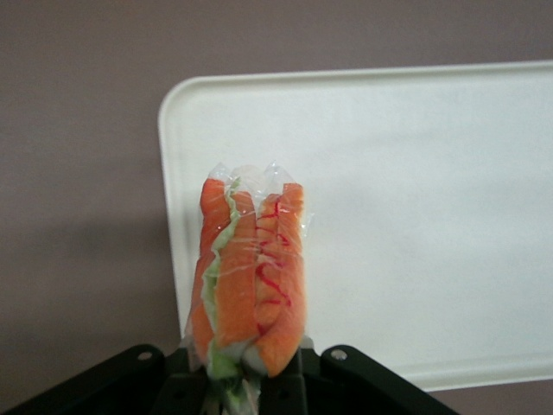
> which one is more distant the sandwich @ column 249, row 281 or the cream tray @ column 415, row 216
the cream tray
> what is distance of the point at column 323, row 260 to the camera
27.6 centimeters
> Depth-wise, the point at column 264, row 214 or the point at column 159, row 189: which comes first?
the point at column 264, row 214
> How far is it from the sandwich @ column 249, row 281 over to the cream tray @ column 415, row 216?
20.5 centimeters
